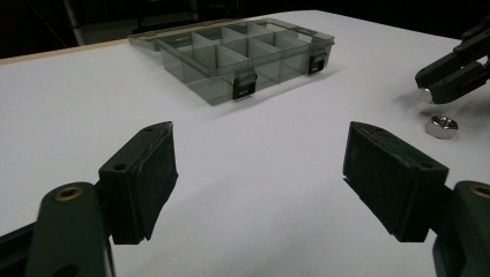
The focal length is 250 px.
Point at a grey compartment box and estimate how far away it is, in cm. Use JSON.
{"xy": [234, 57], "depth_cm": 27.6}
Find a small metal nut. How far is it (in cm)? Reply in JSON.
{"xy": [442, 126], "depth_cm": 22.5}
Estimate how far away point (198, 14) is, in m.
1.593
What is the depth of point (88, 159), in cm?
19.7
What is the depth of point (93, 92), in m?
0.283
